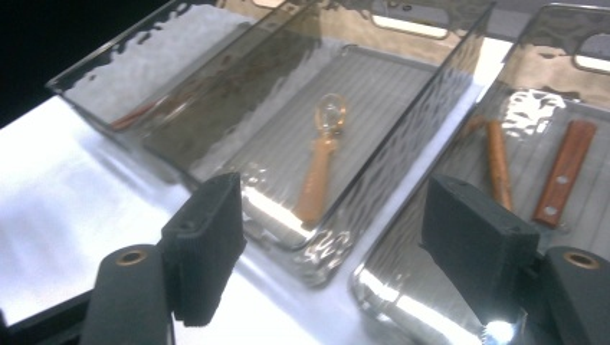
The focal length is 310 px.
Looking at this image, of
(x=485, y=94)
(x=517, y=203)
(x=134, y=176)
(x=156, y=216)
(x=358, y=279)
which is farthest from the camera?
(x=134, y=176)

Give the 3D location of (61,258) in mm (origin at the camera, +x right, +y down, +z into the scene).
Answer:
(-215, 75, 274)

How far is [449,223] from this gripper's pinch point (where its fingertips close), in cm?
4.2

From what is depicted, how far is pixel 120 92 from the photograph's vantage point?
0.37 m

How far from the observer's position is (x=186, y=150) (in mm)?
258

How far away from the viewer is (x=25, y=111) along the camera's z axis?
460 mm

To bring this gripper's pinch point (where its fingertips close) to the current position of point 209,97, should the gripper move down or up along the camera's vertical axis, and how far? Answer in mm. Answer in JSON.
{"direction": "up", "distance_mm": 69}

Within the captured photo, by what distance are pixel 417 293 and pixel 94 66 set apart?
382 millimetres

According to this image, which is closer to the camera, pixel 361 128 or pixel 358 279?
pixel 358 279

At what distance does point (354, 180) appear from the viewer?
172mm

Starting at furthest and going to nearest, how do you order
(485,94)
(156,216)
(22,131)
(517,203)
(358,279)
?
(22,131) → (156,216) → (517,203) → (485,94) → (358,279)

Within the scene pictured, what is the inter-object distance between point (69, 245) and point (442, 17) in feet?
1.31

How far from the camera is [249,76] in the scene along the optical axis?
0.939ft

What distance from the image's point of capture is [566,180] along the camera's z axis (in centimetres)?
22.1

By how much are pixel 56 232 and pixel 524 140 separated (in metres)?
0.42

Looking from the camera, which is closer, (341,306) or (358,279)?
(358,279)

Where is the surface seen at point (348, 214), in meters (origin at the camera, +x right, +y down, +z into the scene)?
(0.026, 0.025, 0.186)

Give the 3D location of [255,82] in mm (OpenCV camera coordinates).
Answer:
(-46, -85, 294)

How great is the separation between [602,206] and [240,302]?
0.26 meters

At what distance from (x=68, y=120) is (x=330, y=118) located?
345mm

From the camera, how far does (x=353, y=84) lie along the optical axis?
13.17 inches

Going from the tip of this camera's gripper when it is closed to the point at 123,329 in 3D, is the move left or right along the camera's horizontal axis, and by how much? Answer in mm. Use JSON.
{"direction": "left", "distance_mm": 36}

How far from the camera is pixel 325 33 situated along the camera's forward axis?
1.162 feet

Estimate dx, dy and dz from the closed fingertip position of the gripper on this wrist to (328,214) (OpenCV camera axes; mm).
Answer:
(4, 15, 51)

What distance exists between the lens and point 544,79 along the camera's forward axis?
271 millimetres

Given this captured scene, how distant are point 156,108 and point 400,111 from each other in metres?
0.22

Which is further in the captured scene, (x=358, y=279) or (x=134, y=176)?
(x=134, y=176)
